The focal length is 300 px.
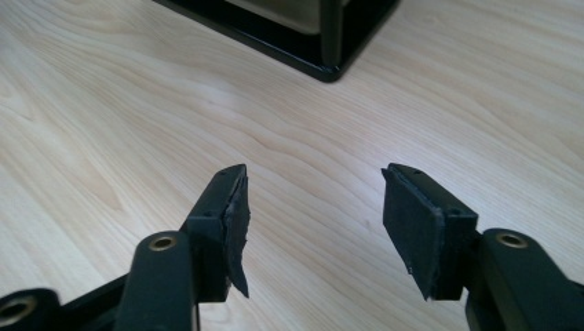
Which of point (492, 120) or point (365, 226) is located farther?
point (492, 120)

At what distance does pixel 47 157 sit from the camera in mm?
257

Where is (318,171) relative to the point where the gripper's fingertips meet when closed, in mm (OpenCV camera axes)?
(12, -2, 111)

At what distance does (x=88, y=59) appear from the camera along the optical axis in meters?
0.305

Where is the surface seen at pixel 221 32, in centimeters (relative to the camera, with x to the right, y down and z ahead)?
(-7.0, -13.3, 29.8)

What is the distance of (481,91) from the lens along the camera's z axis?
238mm

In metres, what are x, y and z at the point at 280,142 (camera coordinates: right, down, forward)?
(-0.009, -0.018, 0.238)

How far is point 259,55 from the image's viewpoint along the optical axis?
0.921 feet

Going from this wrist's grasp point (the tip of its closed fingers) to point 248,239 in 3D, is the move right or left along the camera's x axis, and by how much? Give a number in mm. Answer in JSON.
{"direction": "left", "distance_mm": 39}

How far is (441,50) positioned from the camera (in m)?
0.261

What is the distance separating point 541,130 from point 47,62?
456mm

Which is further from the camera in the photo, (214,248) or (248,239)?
(248,239)

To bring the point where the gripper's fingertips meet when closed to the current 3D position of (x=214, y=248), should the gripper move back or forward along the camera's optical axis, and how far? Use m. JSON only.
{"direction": "back", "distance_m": 0.041}

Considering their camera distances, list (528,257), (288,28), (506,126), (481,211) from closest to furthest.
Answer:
(528,257) → (481,211) → (506,126) → (288,28)

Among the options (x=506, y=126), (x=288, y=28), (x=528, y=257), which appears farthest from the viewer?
(x=288, y=28)

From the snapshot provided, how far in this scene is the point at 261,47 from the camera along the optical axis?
278 millimetres

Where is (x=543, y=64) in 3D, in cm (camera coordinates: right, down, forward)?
(20.6, -8.3, 24.3)

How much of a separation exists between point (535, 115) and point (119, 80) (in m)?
0.359

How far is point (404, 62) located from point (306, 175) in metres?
0.135

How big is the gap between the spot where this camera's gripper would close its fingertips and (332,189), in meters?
0.107

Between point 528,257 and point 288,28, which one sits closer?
point 528,257

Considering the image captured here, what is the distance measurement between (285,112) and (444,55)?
0.479ft

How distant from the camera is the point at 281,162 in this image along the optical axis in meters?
0.231

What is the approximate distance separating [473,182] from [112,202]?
26.7 cm

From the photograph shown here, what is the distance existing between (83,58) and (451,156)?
0.359m

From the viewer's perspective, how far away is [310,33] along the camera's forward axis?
0.853 feet

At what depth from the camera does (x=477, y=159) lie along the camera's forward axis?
214 mm
